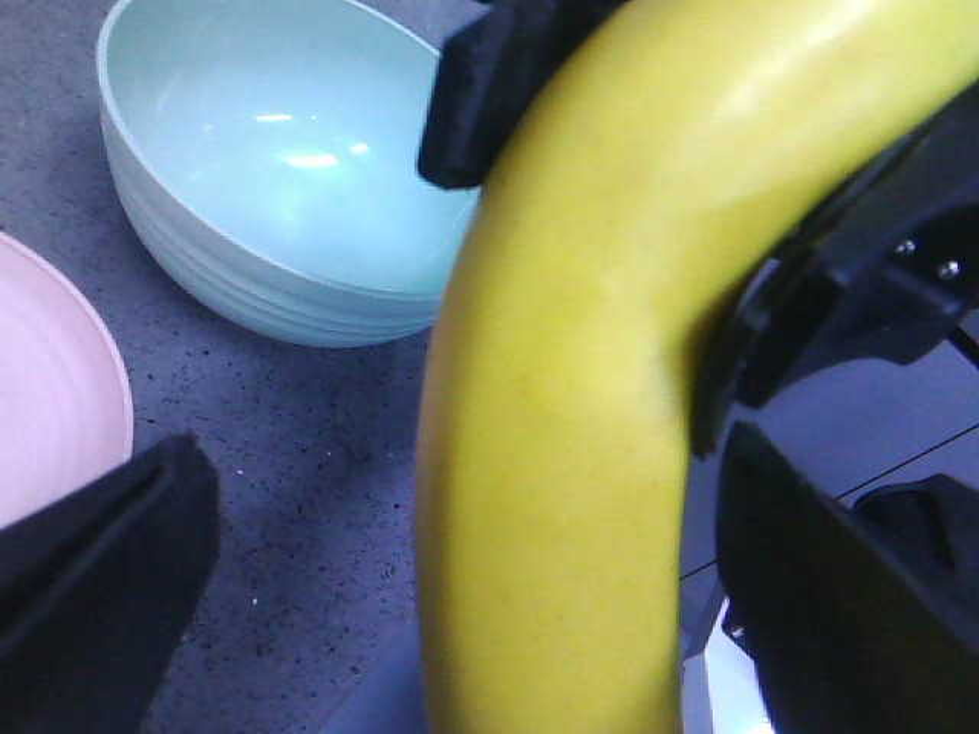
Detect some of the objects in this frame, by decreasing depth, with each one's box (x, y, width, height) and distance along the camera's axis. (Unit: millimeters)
1. light blue bowl: [98, 0, 379, 346], 409 mm
2. pink plate: [0, 232, 133, 294], 285 mm

